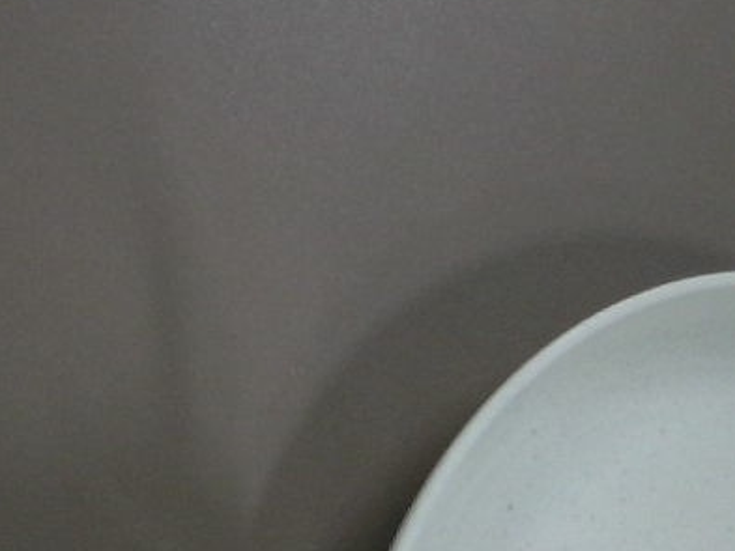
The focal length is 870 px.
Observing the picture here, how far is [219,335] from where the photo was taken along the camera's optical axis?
0.183m

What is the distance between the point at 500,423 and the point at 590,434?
0.024m

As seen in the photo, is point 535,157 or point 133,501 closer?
point 133,501

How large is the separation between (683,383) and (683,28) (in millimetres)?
95

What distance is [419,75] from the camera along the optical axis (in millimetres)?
207

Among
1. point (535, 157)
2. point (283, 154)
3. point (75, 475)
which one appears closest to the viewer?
point (75, 475)

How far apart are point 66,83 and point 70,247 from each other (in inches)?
1.37

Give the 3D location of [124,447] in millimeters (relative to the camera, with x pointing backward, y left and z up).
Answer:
(-173, 49, -35)

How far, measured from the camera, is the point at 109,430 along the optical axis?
172mm

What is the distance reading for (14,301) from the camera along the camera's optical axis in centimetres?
16.9

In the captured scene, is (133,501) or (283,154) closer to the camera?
(133,501)

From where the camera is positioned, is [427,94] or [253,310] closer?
[253,310]

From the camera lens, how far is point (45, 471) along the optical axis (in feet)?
0.547

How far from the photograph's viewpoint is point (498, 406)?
0.181 metres

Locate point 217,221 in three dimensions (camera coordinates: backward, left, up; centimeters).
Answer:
(-18.6, 3.2, 1.2)

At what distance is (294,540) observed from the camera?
0.182m

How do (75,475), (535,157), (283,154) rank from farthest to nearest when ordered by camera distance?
(535,157) → (283,154) → (75,475)

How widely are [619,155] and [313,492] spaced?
0.370ft

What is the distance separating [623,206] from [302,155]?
0.083 m

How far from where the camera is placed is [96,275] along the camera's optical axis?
0.575ft

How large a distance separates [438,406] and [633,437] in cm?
4.3

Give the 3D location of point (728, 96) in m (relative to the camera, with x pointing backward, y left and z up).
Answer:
(-0.238, -0.093, 0.047)

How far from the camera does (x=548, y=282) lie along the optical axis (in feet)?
0.696
